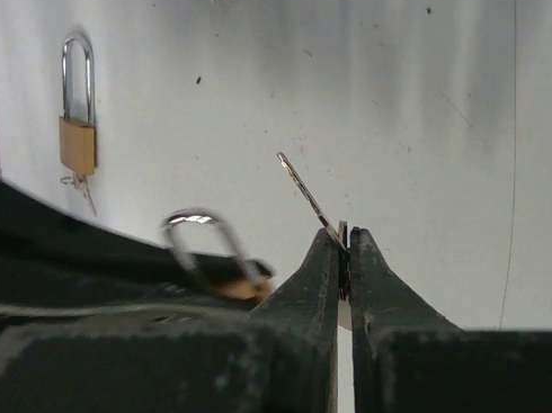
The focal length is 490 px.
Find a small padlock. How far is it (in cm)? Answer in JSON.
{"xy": [77, 131], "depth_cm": 44.8}
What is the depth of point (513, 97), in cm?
20.9
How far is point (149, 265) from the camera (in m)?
0.186
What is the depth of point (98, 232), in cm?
19.1
